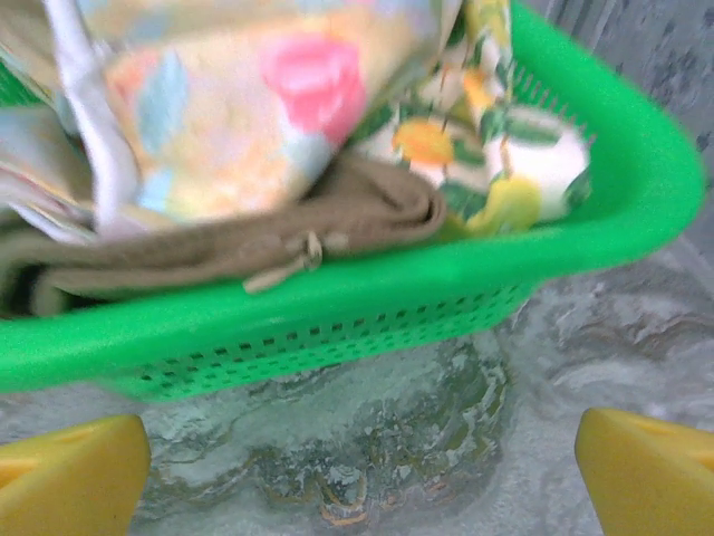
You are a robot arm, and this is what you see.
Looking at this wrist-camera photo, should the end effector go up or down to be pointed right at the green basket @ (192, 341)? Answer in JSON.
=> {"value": "up"}
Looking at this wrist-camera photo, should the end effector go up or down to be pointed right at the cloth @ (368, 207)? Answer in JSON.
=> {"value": "up"}
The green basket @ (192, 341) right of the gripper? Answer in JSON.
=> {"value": false}
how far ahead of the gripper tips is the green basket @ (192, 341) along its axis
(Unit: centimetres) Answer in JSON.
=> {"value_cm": 0.8}
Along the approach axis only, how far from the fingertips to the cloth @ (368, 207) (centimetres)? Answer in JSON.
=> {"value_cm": 3.9}
